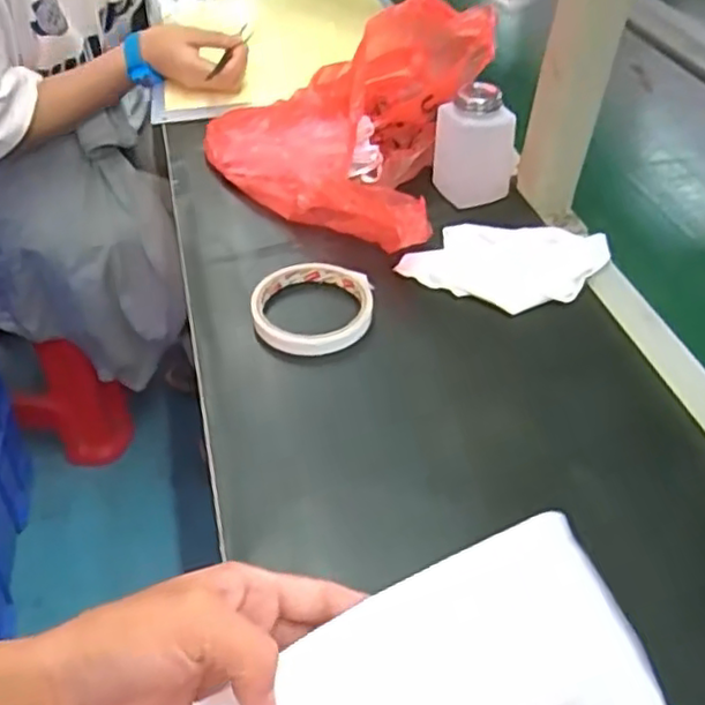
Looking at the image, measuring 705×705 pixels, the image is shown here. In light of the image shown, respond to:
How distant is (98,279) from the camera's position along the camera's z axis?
3.433 feet

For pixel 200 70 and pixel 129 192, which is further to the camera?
pixel 129 192

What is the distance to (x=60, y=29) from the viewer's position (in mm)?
835

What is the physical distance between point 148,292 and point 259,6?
44.7 centimetres

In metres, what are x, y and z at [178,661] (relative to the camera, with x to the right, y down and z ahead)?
(-0.061, 0.109, 0.267)

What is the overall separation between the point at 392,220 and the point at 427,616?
0.312m

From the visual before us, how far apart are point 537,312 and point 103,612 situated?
0.377 metres

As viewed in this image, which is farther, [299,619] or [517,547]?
[517,547]

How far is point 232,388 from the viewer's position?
57.7cm

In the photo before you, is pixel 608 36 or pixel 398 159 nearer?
pixel 608 36

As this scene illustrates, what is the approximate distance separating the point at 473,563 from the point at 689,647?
167mm

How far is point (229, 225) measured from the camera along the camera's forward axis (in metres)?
0.636

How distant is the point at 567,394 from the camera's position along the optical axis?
50.8cm

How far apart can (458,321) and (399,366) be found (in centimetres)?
5.8

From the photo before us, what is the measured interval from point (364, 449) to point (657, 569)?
203mm

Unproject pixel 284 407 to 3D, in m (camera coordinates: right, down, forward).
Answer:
(-0.051, 0.041, 0.566)

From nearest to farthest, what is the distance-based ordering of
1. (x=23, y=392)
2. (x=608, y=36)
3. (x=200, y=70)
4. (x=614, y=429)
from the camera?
(x=614, y=429), (x=608, y=36), (x=200, y=70), (x=23, y=392)

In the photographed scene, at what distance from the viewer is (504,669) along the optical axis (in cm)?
34.0

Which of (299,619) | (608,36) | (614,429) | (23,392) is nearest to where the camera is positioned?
(299,619)

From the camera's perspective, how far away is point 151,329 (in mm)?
1136

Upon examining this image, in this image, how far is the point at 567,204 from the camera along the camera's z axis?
63.8cm

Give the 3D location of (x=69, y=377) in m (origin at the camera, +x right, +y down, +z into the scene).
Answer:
(-0.481, 0.043, 1.262)

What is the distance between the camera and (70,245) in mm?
993
